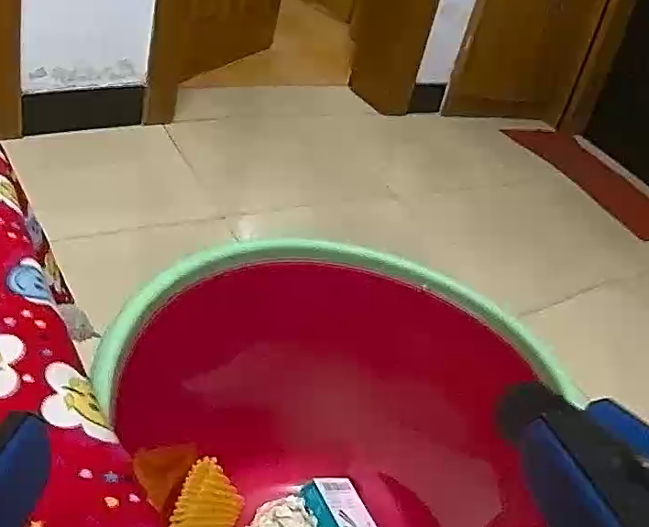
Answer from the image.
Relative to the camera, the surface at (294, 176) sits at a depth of 59 inches.
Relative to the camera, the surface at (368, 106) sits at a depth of 80 inches.
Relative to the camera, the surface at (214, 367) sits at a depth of 14 inches.
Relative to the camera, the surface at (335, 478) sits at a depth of 18 inches.
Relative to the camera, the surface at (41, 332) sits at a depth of 9 inches.
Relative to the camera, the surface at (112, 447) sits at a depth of 7 inches.
